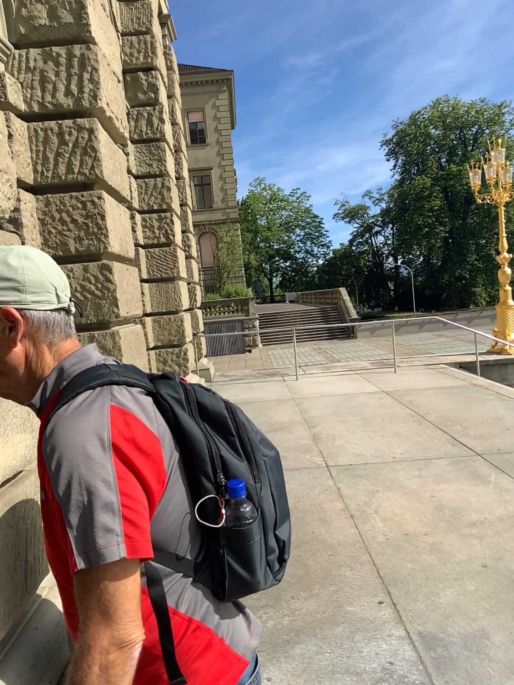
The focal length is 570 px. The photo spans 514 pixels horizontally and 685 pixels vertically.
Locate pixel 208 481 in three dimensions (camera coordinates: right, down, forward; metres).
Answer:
(-0.08, 0.25, 0.96)

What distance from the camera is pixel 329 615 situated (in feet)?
9.20

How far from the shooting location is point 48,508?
958 mm

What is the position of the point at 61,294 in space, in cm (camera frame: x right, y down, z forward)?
(-33, -7, 98)

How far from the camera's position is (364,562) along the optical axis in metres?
3.29

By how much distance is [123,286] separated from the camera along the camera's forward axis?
4.28m

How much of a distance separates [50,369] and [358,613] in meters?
2.39

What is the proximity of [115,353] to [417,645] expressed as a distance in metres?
2.72

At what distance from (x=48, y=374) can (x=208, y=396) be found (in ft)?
0.93

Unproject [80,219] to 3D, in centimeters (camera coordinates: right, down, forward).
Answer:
(-129, -85, 420)

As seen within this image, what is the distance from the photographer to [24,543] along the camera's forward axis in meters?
2.09

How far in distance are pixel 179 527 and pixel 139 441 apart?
0.58ft

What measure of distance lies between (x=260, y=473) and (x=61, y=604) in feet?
1.25

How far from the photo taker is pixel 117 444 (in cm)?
86

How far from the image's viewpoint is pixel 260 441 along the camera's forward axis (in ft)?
3.33

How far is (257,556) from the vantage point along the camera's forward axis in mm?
959

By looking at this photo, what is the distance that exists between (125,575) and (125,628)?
73 mm

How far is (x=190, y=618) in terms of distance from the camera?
3.04ft
